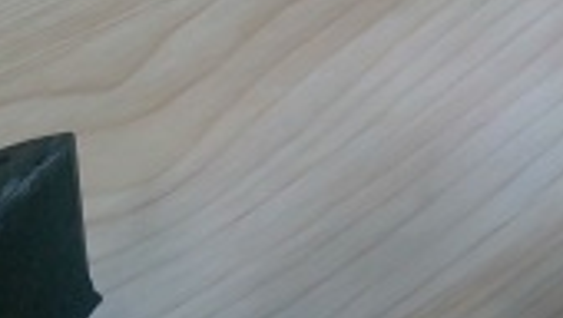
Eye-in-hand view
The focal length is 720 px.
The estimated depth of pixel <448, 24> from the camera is 5.8 in.
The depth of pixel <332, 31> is 5.9 in.
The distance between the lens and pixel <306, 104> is 5.6 in.
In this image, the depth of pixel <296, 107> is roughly 5.6 in.
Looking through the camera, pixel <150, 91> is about 5.8 in away.
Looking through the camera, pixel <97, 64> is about 6.1 in away.
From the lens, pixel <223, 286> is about 4.9 in away.
